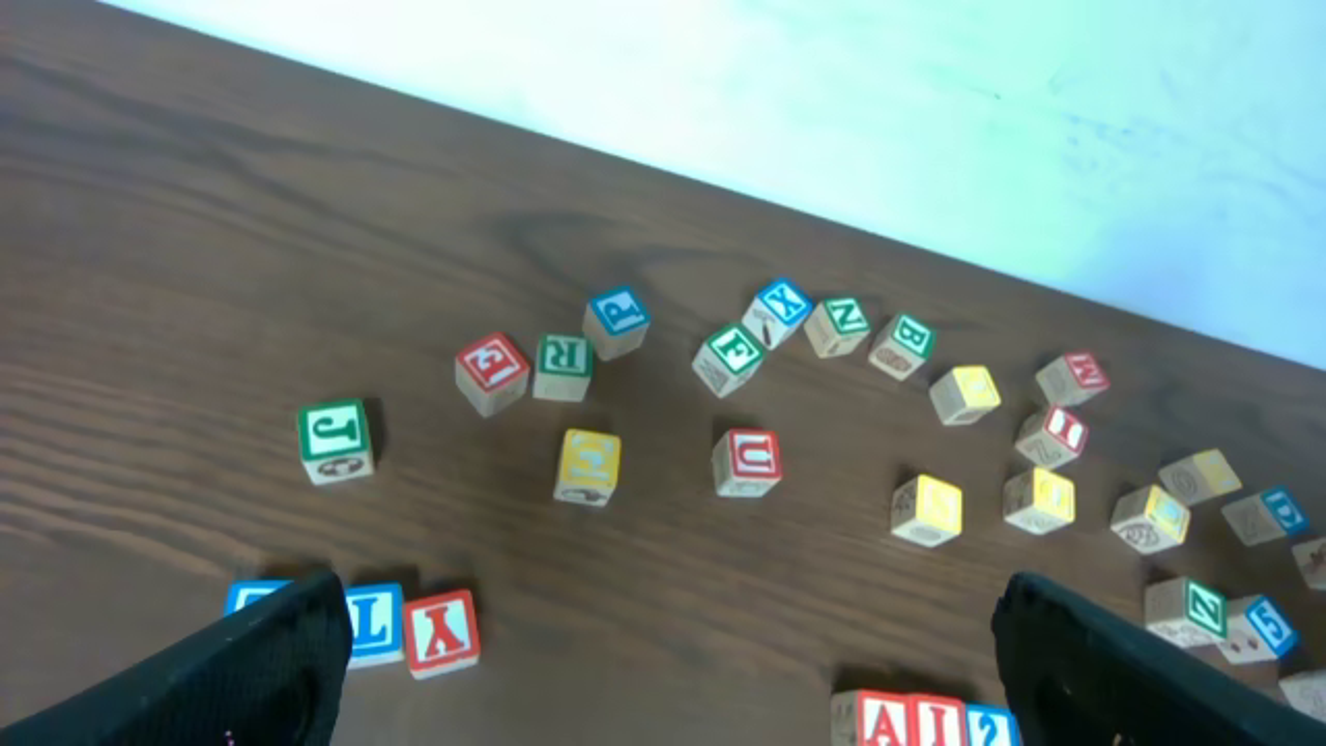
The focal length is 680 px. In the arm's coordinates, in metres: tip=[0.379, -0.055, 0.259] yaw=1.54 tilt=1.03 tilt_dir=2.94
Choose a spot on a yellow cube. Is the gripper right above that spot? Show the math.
Yellow cube: pixel (591, 448)
Spot straight below the gripper: (507, 732)
Error right in the image ≈ 0.025 m
Error up in the image ≈ 0.134 m
Image right, in the arm's axes = (cos(yaw), sin(yaw)) = (cos(1.54), sin(1.54)) = (0.031, 1.000)
Image up, in the arm's axes = (-sin(yaw), cos(yaw)) = (-1.000, 0.031)
Move = error right · image right + error up · image up = 0.025 · (0.031, 1.000) + 0.134 · (-1.000, 0.031) = (-0.133, 0.029) m
New position = tip + move = (0.379, -0.055) + (-0.133, 0.029) = (0.246, -0.026) m
Length of the move = √((-0.133)² + 0.029²) = 0.136 m
Lined up (within 0.02 m)? 0.136 ≥ 0.02, so no
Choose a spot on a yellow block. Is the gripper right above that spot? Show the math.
Yellow block: pixel (937, 494)
Spot straight below the gripper: (507, 732)
Error right in the image ≈ 0.235 m
Error up in the image ≈ 0.131 m
Image right, in the arm's axes = (cos(yaw), sin(yaw)) = (cos(1.54), sin(1.54)) = (0.031, 1.000)
Image up, in the arm's axes = (-sin(yaw), cos(yaw)) = (-1.000, 0.031)
Move = error right · image right + error up · image up = 0.235 · (0.031, 1.000) + 0.131 · (-1.000, 0.031) = (-0.124, 0.239) m
New position = tip + move = (0.379, -0.055) + (-0.124, 0.239) = (0.255, 0.184) m
Length of the move = √((-0.124)² + 0.239²) = 0.269 m
Lined up (within 0.02 m)? 0.269 ≥ 0.02, so no
